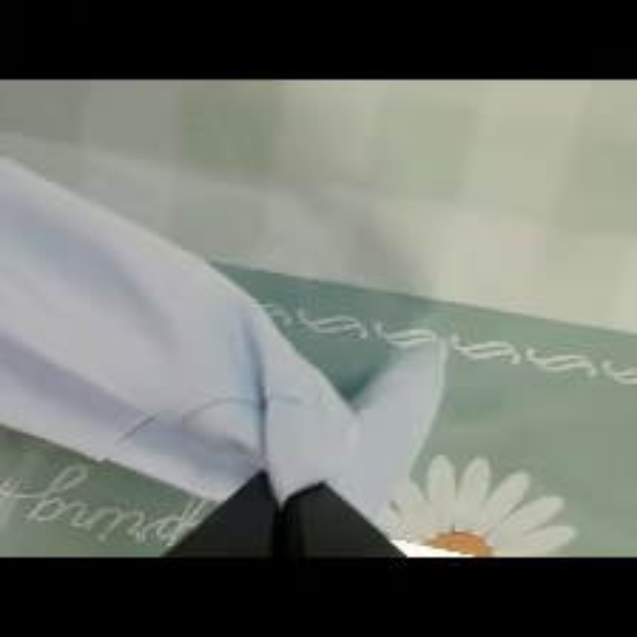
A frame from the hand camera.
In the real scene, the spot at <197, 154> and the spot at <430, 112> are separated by 0.100 m, point to point.
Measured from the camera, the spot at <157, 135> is 0.281 m away.
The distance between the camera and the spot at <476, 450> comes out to 0.320 m.
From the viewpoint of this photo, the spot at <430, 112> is 0.274 m away.
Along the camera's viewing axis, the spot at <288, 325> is 0.304 m out.
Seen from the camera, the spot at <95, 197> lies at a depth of 0.291 m.
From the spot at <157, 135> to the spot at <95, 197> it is 0.040 m.
